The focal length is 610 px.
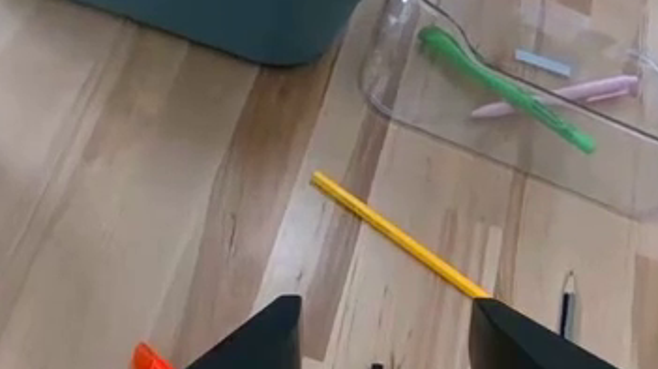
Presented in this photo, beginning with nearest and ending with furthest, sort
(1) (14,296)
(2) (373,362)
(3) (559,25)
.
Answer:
(1) (14,296) → (2) (373,362) → (3) (559,25)

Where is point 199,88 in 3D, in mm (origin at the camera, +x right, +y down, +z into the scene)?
(-77, -56, 367)

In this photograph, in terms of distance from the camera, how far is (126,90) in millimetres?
355

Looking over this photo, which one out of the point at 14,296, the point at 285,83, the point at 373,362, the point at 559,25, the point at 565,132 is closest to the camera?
the point at 14,296

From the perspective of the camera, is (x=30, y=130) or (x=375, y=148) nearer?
(x=30, y=130)

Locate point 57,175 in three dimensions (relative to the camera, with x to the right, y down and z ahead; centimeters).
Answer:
(-14.4, -0.5, 32.5)

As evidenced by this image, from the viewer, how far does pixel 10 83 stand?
34.1 cm

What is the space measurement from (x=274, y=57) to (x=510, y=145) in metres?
0.156

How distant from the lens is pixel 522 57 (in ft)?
1.456

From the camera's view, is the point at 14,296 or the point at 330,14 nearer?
the point at 14,296

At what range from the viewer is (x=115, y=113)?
0.348 meters

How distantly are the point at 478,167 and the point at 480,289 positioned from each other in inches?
3.30

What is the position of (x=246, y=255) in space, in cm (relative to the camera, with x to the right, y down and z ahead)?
(-4.5, 3.9, 33.1)

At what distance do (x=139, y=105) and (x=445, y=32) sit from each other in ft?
0.578

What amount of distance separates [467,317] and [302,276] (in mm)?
99

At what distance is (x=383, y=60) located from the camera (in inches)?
13.96

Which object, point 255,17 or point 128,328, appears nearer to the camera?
point 128,328

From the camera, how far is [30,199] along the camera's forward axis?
0.317 metres

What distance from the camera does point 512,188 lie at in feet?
1.288

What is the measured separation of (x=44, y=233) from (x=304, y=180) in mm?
142

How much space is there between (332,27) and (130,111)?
4.90 inches

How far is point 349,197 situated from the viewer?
355 millimetres

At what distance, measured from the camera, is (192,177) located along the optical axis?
0.343 meters
